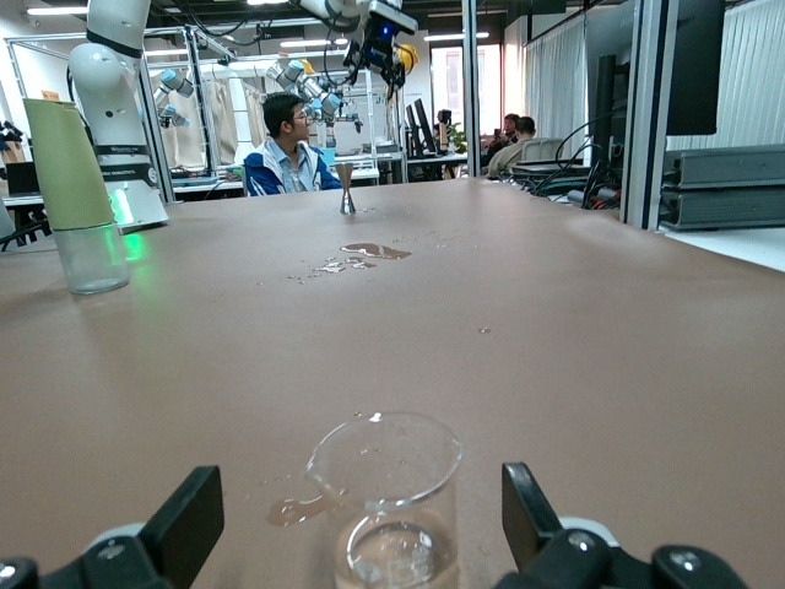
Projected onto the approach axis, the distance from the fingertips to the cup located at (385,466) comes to 0.074 m.
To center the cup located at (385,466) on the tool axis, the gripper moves 0.007 m to the right and 0.036 m down.
